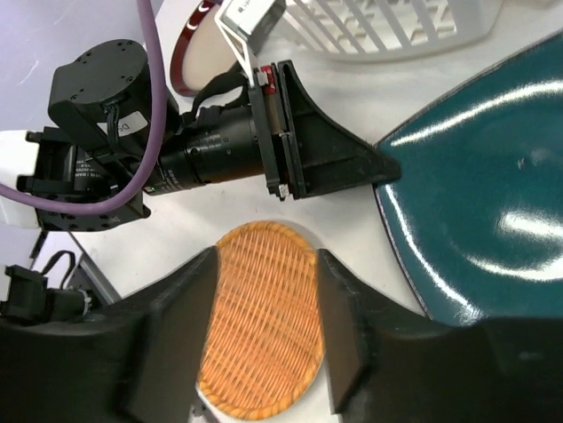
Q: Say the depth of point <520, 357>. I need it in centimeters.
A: 3.1
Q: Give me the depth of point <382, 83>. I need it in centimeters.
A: 33.2
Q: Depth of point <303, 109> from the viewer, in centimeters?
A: 25.7
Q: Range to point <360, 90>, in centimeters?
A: 34.6
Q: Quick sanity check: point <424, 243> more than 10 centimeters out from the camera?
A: Yep
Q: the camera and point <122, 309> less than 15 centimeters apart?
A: Yep
